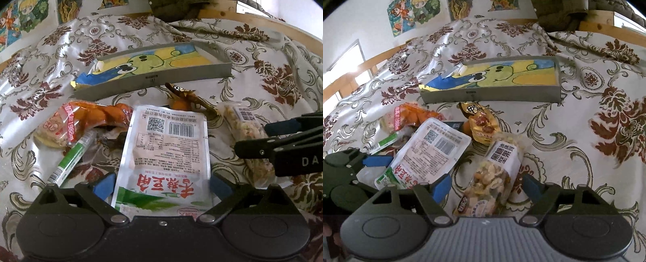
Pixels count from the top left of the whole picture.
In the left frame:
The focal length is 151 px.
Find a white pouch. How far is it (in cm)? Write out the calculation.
Pixel: (167, 153)
Edge pixels: (120, 162), (209, 161)
Apparent size = √((209 − 120)² + (162 − 161)²) = 89 px
Physical size ≈ 9.6 cm
Depth = focal length × physical size / apparent size = 151 × 9.6 / 89 = 16.3 cm
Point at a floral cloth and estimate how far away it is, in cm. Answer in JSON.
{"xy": [262, 66], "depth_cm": 29.0}
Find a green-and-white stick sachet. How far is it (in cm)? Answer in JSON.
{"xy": [70, 159], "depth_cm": 15.7}
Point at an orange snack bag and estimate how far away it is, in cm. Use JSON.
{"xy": [80, 123], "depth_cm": 19.3}
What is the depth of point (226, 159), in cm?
16.7
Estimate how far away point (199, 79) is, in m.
0.29
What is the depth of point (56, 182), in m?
0.13
